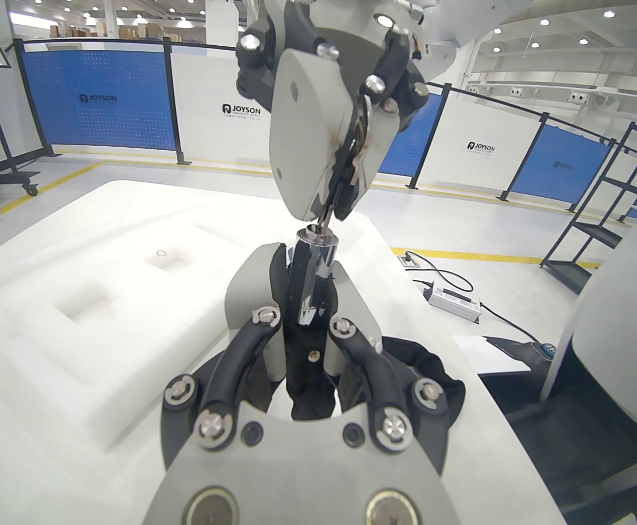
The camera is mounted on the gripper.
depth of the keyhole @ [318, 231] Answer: 109 millimetres
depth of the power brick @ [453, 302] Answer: 1206 millimetres
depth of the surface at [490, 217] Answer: 2566 millimetres
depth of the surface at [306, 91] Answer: 69 millimetres
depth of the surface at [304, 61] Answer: 67 millimetres
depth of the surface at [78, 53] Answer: 2003 millimetres
